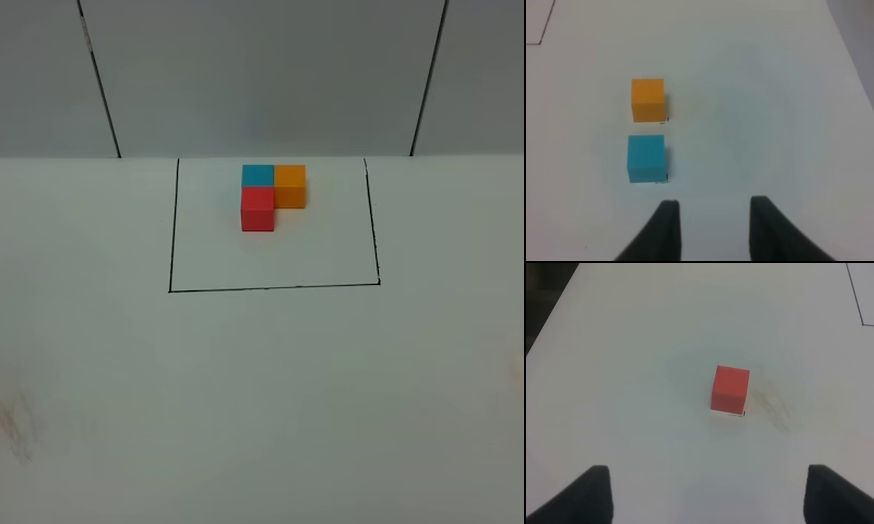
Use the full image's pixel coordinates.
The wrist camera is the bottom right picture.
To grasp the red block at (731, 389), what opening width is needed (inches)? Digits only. 1.7
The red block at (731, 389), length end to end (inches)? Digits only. 2.4
